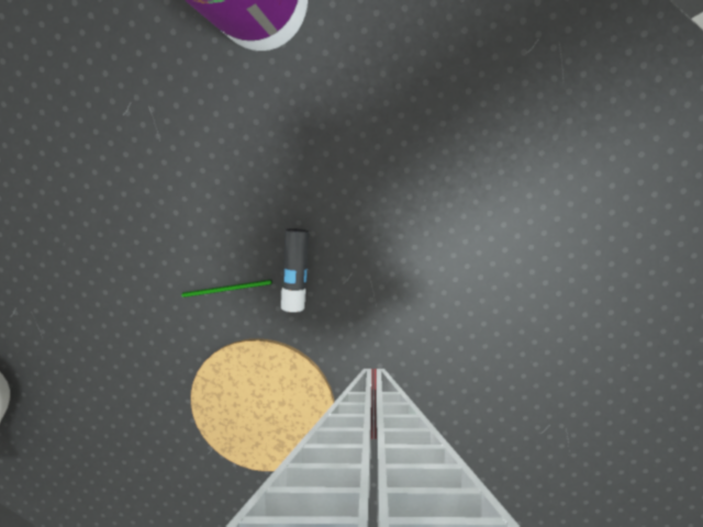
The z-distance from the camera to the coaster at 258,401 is 0.261m.
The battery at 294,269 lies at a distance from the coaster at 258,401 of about 0.102m.
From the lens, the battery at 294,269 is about 0.226m away.
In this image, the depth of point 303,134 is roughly 0.222m.
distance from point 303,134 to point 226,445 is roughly 0.220m
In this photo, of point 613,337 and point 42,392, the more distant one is point 42,392.
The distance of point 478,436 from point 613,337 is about 0.109m.
